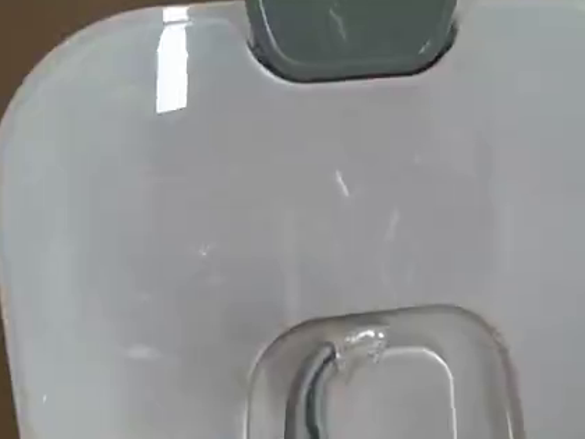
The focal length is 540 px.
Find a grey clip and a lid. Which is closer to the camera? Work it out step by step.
Grey clip: pixel (351, 22), depth: about 16.4 cm
Lid: pixel (486, 428), depth: about 19.1 cm
Comparison: 16.4 < 19.1
Closer to the camera: grey clip
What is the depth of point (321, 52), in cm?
16.5
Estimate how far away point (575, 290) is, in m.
0.184
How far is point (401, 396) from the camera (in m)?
0.188
